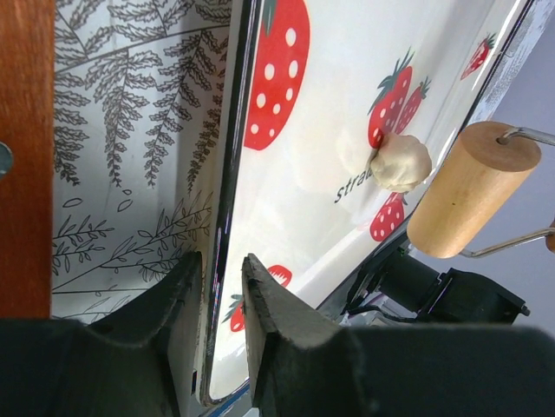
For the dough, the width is 3.7 cm.
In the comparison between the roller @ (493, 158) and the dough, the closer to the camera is the roller.
